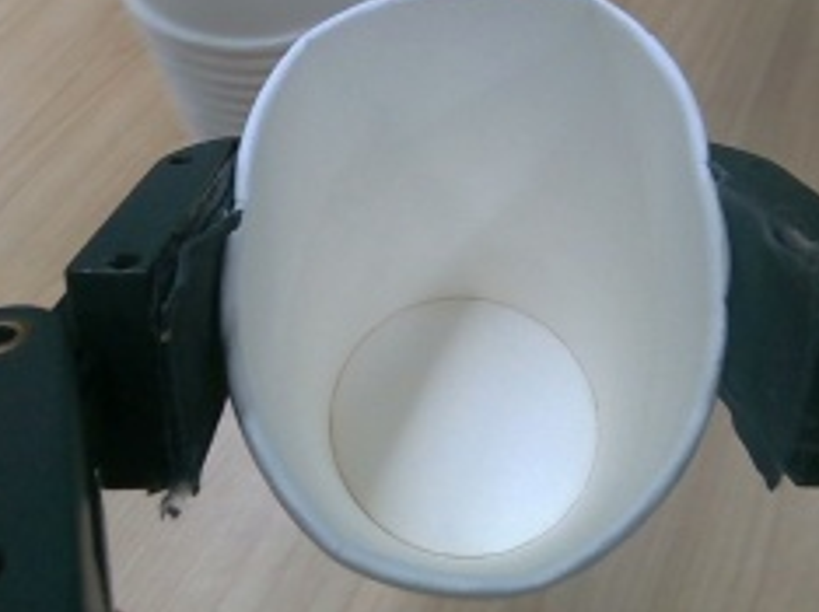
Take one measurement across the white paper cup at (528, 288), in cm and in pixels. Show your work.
Real span ~ 5.9 cm
Opposite edges: (225, 288), (722, 288)
Apparent span = 722 - 225 = 497 px
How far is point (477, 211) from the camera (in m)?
0.14
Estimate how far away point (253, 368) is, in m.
0.09
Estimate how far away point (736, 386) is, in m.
0.09
